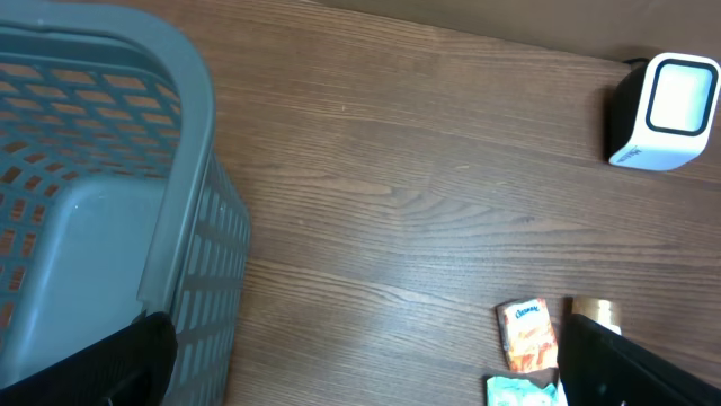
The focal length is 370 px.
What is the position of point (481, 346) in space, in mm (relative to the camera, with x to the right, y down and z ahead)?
(140, 168, 431)

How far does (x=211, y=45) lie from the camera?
0.521 metres

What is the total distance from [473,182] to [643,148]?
0.204 metres

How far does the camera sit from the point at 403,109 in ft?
1.648

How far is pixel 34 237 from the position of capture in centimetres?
40.8

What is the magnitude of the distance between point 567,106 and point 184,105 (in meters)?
0.505

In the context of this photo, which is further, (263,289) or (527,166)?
(527,166)

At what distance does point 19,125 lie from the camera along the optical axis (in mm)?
318

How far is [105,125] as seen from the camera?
311mm

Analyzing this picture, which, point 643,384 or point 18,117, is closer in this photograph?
point 643,384

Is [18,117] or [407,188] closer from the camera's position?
[18,117]

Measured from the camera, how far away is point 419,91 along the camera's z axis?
510 mm

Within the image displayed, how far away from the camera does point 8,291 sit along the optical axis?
38.2 centimetres

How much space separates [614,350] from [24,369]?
0.560 meters

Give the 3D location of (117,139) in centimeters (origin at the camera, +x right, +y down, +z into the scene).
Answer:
(-22.6, -6.0, 33.4)

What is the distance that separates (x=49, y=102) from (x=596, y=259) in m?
0.584

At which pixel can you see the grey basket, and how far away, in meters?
(169,226), 0.169 meters

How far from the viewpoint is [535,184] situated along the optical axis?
481 millimetres
